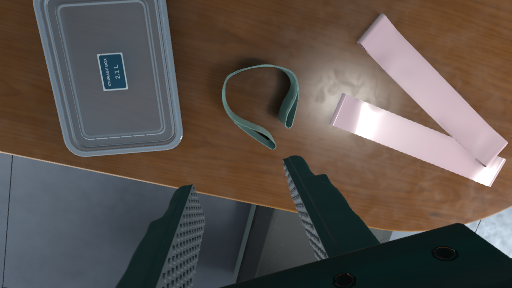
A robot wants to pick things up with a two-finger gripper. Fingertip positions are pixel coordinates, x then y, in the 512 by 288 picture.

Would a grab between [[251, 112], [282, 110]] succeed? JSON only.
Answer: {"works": false, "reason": "finger_hits_object"}

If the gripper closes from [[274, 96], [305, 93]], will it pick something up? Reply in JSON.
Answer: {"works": true}

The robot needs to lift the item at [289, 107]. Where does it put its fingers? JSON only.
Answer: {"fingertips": [[277, 96], [303, 92]]}

